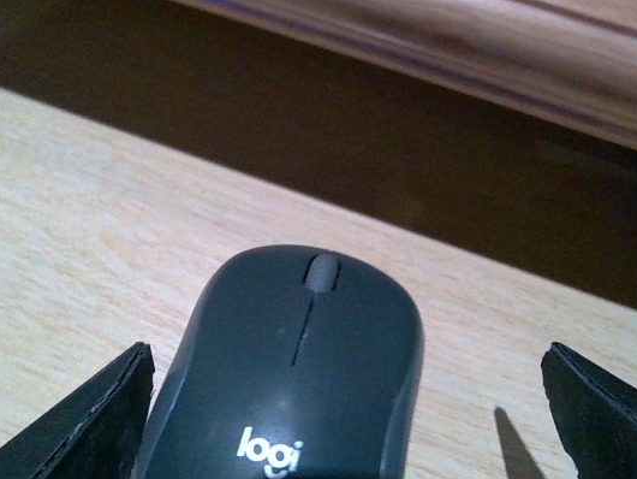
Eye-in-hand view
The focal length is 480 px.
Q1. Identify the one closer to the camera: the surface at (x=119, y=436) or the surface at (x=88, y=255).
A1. surface at (x=119, y=436)

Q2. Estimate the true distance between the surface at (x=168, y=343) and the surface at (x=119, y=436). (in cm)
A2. 4.8

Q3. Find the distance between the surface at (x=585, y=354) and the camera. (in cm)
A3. 14.9

